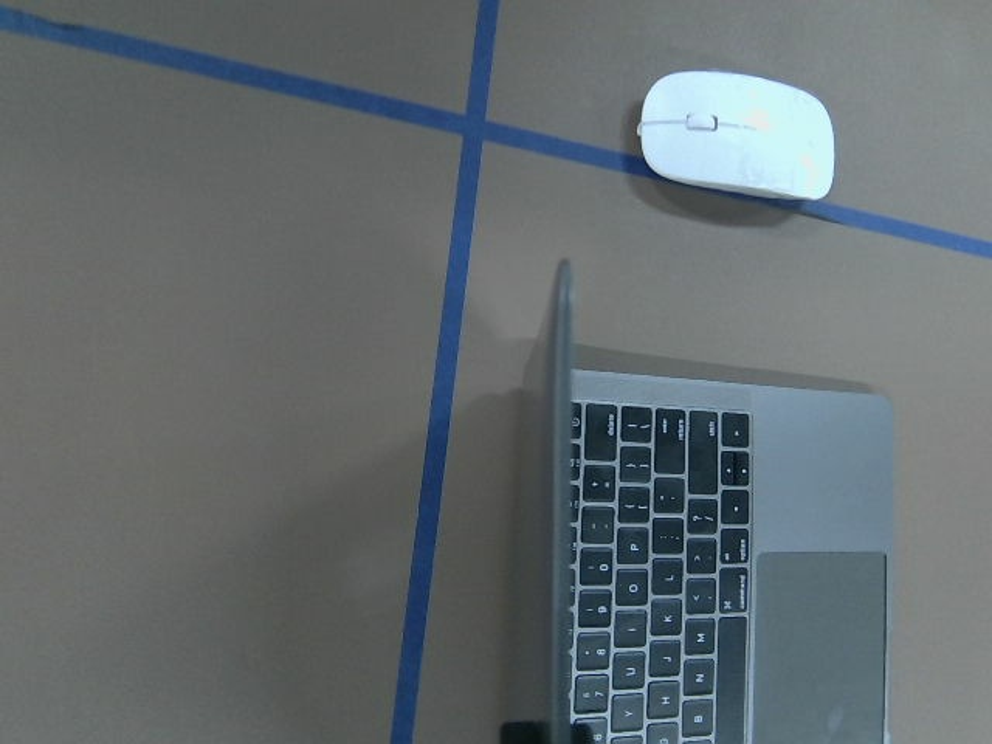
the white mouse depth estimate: 14 inches
